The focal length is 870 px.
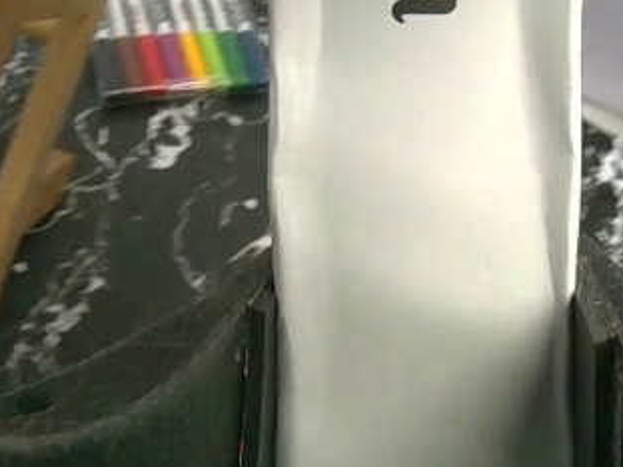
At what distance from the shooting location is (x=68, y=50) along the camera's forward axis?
38.2 cm

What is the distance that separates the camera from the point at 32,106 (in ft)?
1.27

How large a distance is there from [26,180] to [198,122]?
0.521 ft

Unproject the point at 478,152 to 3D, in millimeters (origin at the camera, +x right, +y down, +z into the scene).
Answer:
(22, -10, 110)

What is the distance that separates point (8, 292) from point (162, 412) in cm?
41.1

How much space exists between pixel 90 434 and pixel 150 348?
0.099 feet

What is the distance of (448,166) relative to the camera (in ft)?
0.36

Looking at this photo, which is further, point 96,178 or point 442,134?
point 96,178

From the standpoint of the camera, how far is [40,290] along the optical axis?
1.553 feet

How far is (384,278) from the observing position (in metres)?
0.11

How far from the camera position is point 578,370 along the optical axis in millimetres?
110

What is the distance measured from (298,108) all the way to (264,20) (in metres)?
0.48

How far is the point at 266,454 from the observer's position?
118mm

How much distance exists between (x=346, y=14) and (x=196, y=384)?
1.95 inches

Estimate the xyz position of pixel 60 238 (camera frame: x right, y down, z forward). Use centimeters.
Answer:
(-12.8, 0.1, 48.8)

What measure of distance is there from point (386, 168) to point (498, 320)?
0.080 ft

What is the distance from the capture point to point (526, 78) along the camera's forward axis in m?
0.11

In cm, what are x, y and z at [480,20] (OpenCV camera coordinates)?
(2.2, -2.7, 10.8)

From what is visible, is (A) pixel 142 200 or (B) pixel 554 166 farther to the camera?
(A) pixel 142 200

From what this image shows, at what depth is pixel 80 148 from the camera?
51.3cm

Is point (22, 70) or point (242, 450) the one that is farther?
point (22, 70)
